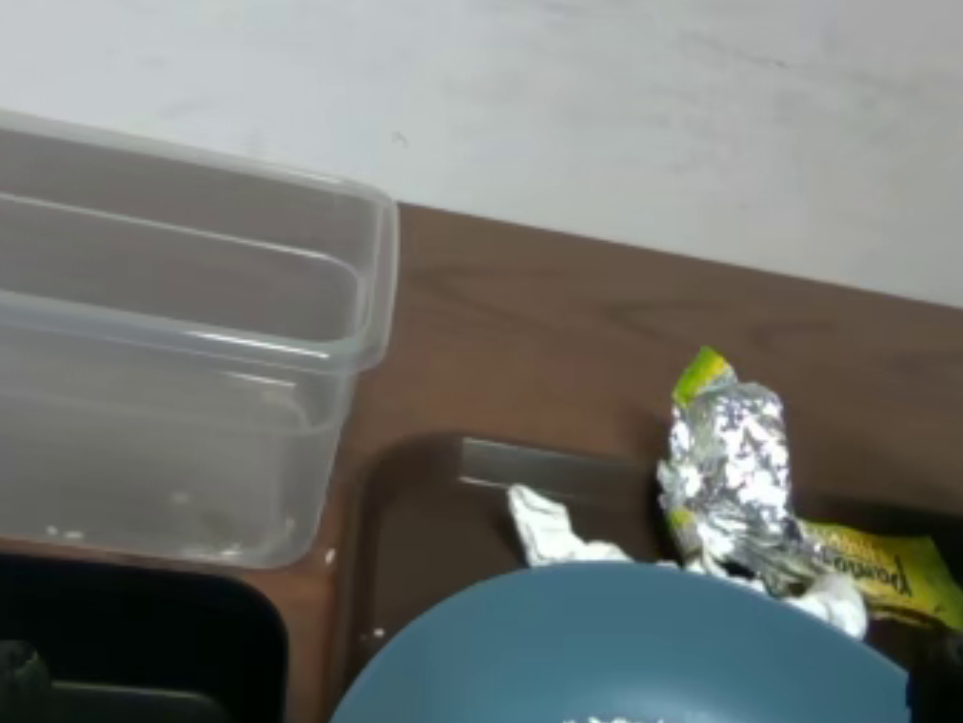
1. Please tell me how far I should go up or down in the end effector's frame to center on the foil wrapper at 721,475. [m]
Down 0.130 metres
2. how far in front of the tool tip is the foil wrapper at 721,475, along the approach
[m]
0.237 metres
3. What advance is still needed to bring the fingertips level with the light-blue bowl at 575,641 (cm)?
14.8 centimetres
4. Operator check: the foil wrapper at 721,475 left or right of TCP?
Right
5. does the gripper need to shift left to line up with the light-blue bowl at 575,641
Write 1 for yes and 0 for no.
0
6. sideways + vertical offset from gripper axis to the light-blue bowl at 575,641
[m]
Right 0.030 metres, down 0.132 metres
